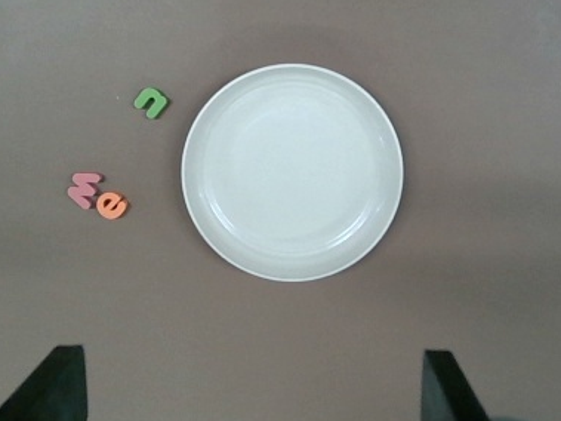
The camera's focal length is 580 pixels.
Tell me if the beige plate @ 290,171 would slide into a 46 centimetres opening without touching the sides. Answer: Yep.
